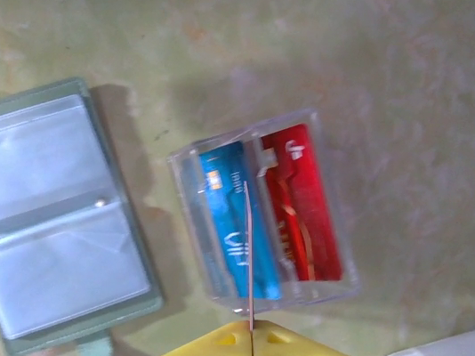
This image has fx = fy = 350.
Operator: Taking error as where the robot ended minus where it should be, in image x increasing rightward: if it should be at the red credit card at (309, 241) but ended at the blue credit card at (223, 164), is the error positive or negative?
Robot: negative
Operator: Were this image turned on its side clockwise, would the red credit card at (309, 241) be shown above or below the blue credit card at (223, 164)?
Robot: below
